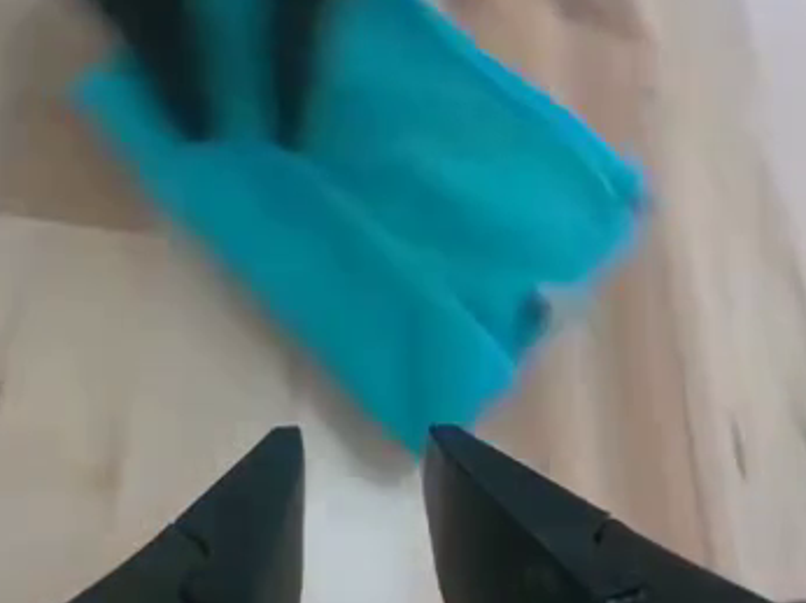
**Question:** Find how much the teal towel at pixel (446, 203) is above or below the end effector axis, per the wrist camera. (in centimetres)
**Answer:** 0.9 cm up

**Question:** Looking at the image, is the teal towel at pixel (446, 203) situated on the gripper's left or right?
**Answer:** right

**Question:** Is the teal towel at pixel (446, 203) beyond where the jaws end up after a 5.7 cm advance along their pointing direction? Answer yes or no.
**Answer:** yes

